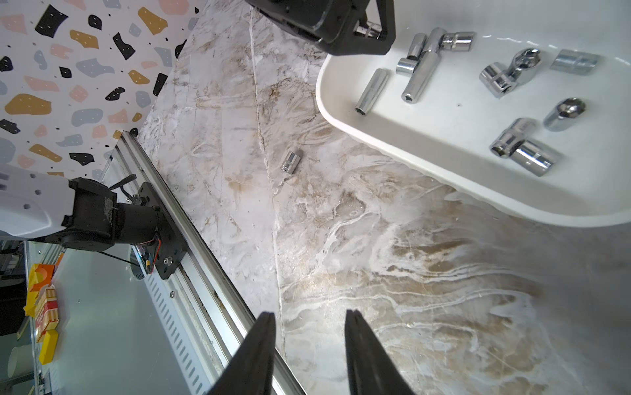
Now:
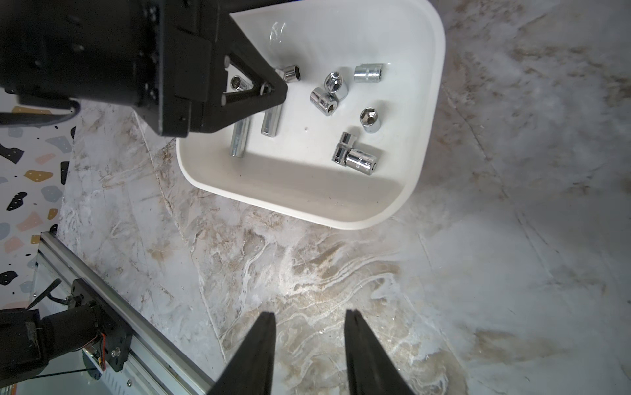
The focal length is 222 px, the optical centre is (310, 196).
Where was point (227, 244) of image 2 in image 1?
[318, 198]
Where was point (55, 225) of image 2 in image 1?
[136, 129]
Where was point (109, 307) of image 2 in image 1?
[171, 218]
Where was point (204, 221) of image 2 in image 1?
[298, 168]
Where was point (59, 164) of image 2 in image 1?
[157, 74]
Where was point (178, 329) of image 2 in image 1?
[237, 263]
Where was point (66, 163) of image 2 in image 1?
[163, 75]
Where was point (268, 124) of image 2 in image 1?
[412, 89]
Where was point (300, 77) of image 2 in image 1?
[470, 47]
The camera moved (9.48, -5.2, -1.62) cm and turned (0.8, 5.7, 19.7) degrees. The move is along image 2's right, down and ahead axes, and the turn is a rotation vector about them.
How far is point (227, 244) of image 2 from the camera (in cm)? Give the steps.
Same point in image 1: (318, 198)
Lens distortion: small
Corrected for the turn = (318, 198) rotated by (-0.8, -5.7, -19.7) degrees = (297, 202)
Disparity in x = 297 - 227 = 70 px
Pixels from centre = 297 - 310 = -13 px
Depth = (focal length * move right - pixels from centre * move ahead) / disparity = (222 * 9.48 - (-13) * (-1.62)) / 70 = (2104.56 - 21.06) / 70 = 2083.5 / 70 = 29.8 cm
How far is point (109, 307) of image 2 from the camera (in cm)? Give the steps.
Same point in image 1: (171, 218)
Lens distortion: small, but non-square pixels can throw off triangulation
Estimated depth: about 39.5 cm
